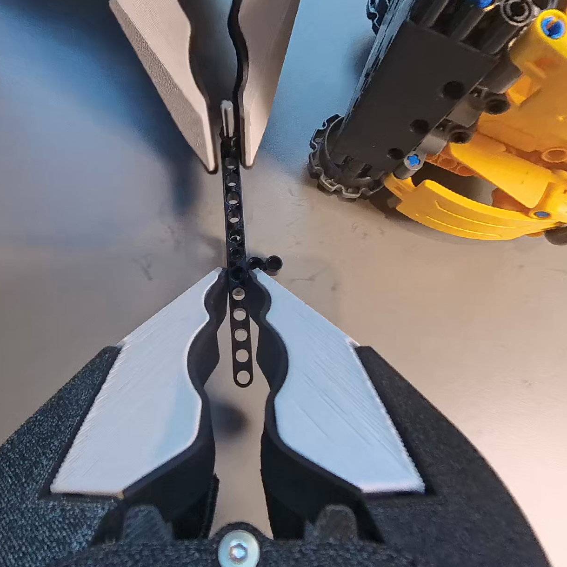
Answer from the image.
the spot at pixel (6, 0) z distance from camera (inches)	8
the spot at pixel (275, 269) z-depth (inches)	7
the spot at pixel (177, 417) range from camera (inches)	3
